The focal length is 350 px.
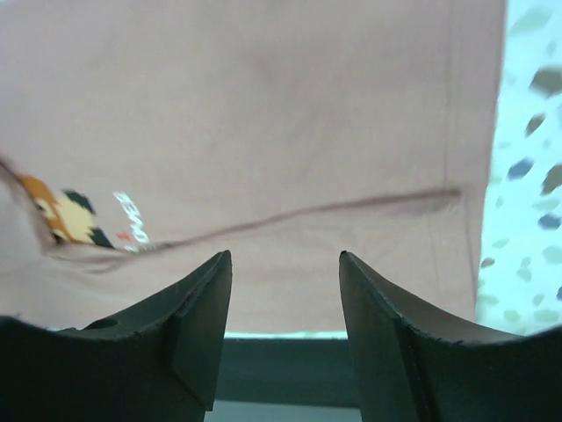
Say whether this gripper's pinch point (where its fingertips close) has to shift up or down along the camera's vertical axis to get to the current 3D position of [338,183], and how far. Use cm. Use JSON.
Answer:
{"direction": "up", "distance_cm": 4.4}

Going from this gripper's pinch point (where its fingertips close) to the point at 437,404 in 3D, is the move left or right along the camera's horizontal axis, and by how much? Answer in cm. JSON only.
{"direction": "right", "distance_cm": 2.7}

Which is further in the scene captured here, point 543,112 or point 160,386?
point 543,112

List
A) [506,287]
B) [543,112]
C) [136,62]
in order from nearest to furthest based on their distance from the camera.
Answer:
[543,112] → [136,62] → [506,287]

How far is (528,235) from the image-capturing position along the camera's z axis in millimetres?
261

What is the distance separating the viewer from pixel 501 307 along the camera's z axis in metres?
0.300

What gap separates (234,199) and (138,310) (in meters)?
0.213

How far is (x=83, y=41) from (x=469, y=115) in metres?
0.274

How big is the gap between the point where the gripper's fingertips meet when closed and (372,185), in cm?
13.8

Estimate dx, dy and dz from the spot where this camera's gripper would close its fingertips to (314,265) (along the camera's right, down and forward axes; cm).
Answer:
(2.6, 2.7, 16.4)

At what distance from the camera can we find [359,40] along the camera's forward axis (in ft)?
0.707

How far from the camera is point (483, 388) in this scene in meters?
0.046

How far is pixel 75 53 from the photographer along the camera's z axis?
0.825 ft

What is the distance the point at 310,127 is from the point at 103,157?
181 millimetres

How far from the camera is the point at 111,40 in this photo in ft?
0.794

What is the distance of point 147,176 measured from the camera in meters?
0.296

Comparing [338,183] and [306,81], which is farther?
[338,183]

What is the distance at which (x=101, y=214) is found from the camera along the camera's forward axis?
32.7 centimetres

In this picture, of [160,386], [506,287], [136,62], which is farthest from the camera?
[506,287]

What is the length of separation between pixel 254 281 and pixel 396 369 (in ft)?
0.896

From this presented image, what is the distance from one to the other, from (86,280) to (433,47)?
0.398m

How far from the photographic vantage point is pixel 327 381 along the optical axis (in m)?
0.386

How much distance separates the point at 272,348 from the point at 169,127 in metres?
0.254

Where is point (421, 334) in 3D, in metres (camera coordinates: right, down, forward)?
(0.024, 0.021, 0.061)

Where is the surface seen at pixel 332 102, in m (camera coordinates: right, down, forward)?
(0.031, -0.079, 0.238)

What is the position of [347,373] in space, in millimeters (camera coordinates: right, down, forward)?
(64, 170, 374)

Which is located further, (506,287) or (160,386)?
(506,287)
